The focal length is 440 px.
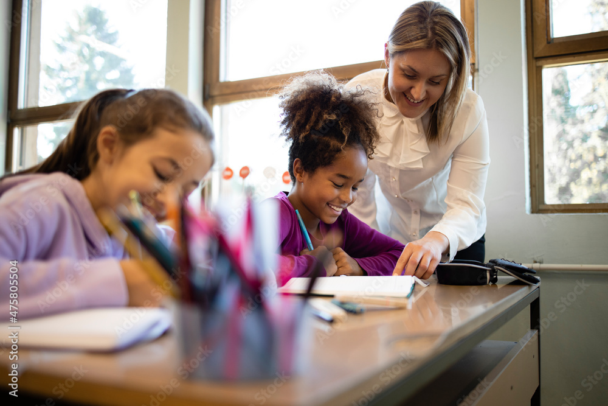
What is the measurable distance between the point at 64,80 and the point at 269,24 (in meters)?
1.67

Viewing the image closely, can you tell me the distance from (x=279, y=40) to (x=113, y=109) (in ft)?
6.69

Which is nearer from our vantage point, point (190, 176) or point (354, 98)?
point (190, 176)

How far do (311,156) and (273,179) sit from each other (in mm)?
1163

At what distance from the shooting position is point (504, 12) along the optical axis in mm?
1962

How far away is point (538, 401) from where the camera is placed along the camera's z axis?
1.22 m

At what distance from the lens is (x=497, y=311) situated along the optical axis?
0.67 meters

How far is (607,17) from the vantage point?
1880 mm

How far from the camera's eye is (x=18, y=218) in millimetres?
531

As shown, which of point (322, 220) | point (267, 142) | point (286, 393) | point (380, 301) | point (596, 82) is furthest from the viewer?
point (267, 142)

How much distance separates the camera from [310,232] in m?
1.30

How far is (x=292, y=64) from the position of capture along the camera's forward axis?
255 cm

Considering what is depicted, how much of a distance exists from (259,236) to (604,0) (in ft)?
7.35

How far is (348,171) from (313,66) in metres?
1.43

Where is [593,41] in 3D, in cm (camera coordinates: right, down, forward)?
(124, -69, 188)

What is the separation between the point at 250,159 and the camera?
8.51 feet

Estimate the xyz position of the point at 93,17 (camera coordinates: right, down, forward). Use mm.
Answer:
(-1550, -1369, 3248)

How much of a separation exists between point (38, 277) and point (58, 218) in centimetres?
19

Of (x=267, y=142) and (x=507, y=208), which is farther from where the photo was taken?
(x=267, y=142)

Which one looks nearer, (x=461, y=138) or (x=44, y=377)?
(x=44, y=377)

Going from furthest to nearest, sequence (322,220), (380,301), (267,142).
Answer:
1. (267,142)
2. (322,220)
3. (380,301)

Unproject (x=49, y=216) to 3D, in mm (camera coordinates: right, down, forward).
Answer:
(-350, 18, 606)

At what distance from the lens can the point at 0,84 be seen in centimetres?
337
